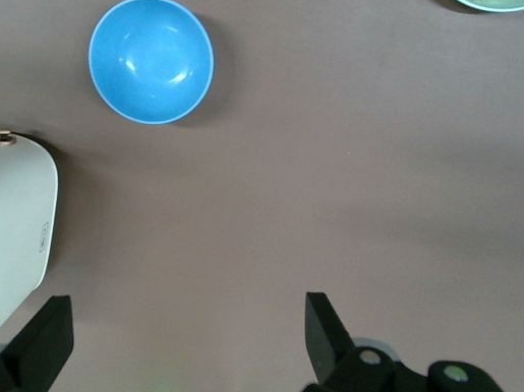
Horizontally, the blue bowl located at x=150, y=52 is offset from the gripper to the left.
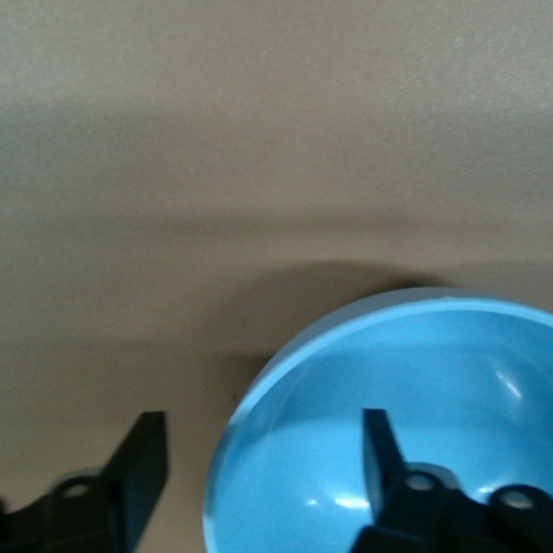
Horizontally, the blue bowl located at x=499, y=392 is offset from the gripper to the right.
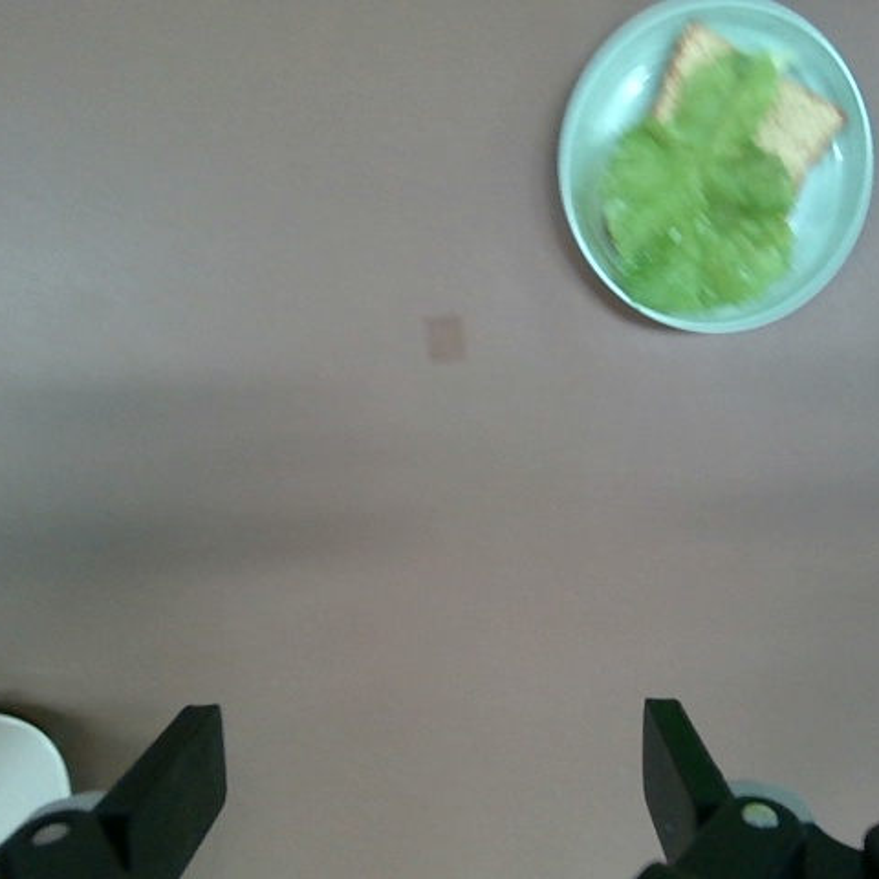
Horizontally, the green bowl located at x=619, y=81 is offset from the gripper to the right.
